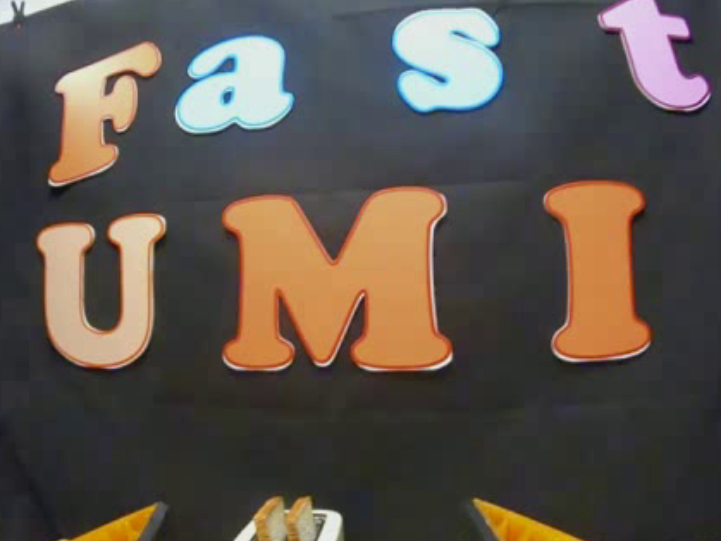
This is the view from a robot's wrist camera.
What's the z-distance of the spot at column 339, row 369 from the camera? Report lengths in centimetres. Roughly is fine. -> About 81 centimeters.
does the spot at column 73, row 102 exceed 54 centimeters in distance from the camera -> Yes.
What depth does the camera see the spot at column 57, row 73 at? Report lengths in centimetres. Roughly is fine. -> I'd estimate 110 centimeters.
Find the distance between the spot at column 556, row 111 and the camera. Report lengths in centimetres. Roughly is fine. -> 83 centimeters, roughly.
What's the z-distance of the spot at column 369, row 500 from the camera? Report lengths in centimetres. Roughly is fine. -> Depth: 77 centimeters.
